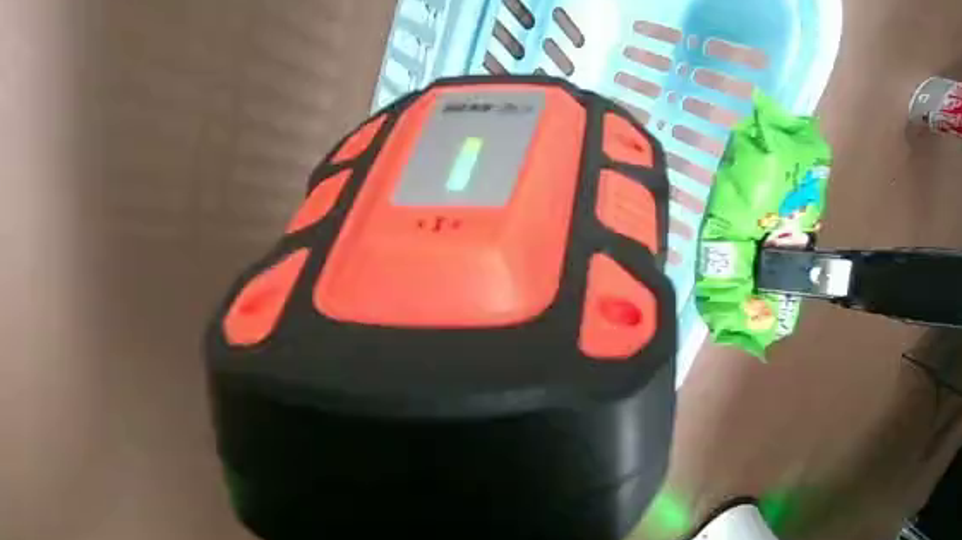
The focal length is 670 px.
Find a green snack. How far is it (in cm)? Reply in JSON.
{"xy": [767, 199], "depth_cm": 35.3}
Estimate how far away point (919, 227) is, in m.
0.846
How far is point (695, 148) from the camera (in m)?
0.438
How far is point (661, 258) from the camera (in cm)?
9.4
